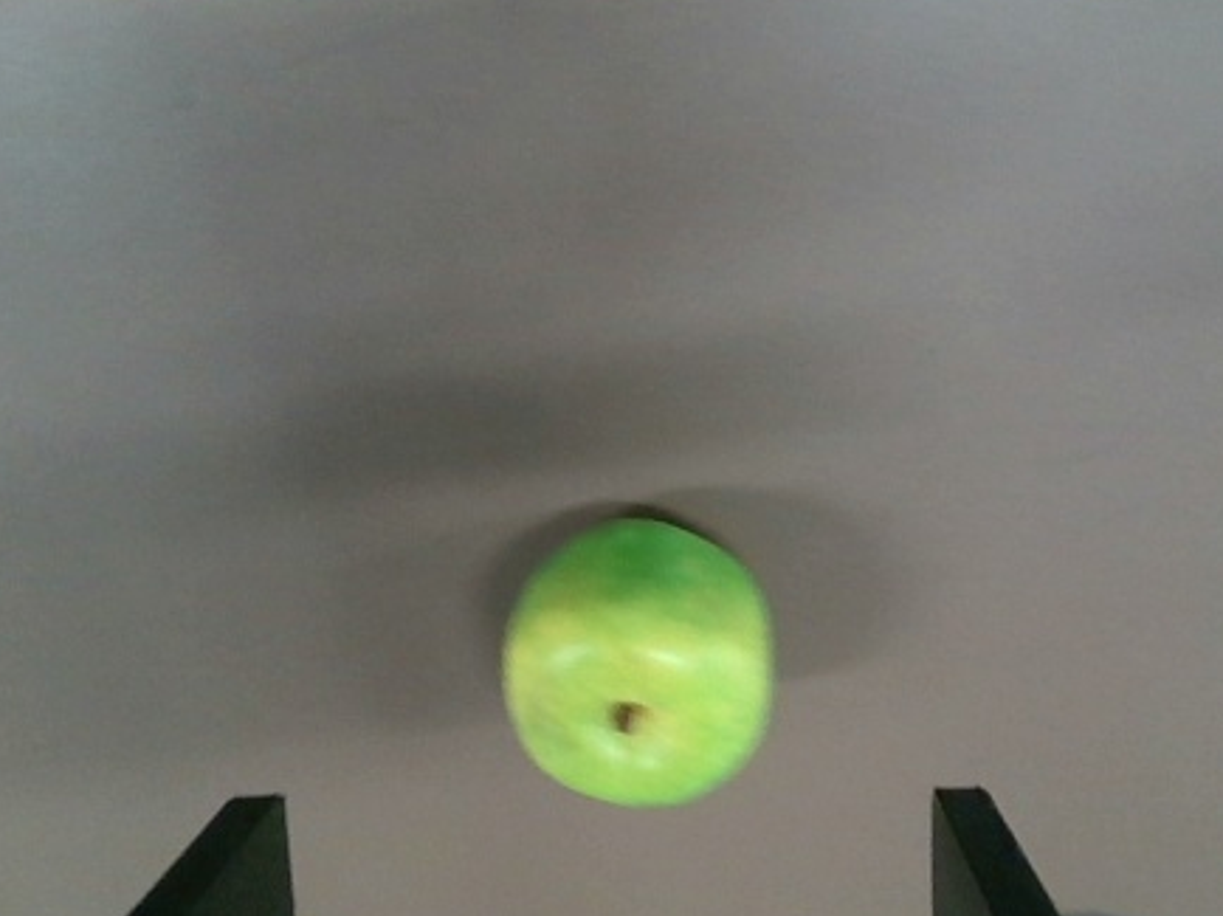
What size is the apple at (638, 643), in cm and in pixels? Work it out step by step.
True size ≈ 8.4 cm
Edges: (638, 517), (638, 804)
Size in pixels = 804 - 517 = 287 px
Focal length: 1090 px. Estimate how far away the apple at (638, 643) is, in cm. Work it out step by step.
Depth = focal length × true size / size in pixels = 1090 × 8.4 / 287 = 31.9 cm
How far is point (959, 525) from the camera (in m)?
0.35
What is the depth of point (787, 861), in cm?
41.5
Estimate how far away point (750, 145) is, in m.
0.30
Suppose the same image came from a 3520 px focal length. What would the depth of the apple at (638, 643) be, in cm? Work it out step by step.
Depth = focal length × true size / size in pixels = 3520 × 8.4 / 287 = 103.0 cm
